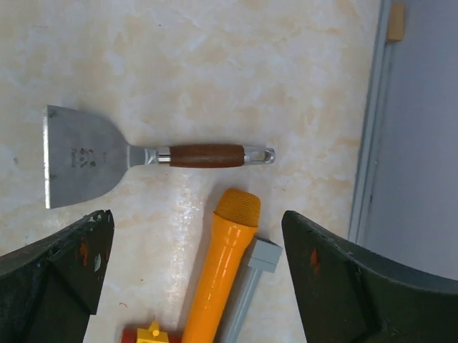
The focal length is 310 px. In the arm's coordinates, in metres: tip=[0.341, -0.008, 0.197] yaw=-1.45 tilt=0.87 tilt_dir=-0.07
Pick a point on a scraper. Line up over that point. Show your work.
Scraper: pixel (90, 156)
Spot straight below the gripper: (159, 189)
Offset right in the picture ≈ -0.067 m
Offset up in the picture ≈ 0.033 m
Picture right, in the arm's axes = (cos(yaw), sin(yaw)) = (cos(-1.45), sin(-1.45)) = (0.121, -0.993)
Picture up, in the arm's axes = (-sin(yaw), cos(yaw)) = (0.993, 0.121)
Move = offset right · picture right + offset up · picture up = -0.067 · (0.121, -0.993) + 0.033 · (0.993, 0.121) = (0.025, 0.071) m
Goal = tip + move = (0.341, -0.008) + (0.025, 0.071) = (0.366, 0.063) m
Distance to move = √(0.025² + 0.071²) = 0.075 m
Already lined up (within 0.02 m)? 0.075 ≥ 0.02, so no
